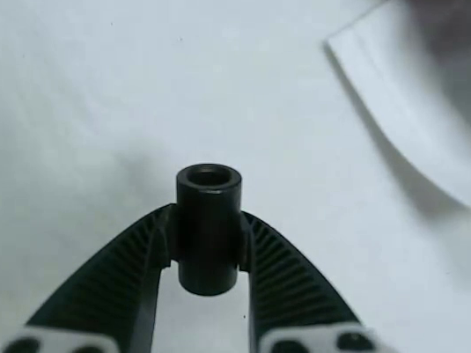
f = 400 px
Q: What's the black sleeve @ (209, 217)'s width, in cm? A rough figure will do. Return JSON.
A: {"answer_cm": 2}
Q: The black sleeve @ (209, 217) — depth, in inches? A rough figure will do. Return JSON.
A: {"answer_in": 5}
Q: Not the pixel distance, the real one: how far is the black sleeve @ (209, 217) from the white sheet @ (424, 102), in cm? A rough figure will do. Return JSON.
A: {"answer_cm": 10}
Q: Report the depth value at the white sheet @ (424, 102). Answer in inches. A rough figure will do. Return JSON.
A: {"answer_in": 6}
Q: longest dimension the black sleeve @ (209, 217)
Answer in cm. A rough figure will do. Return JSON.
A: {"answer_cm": 4}
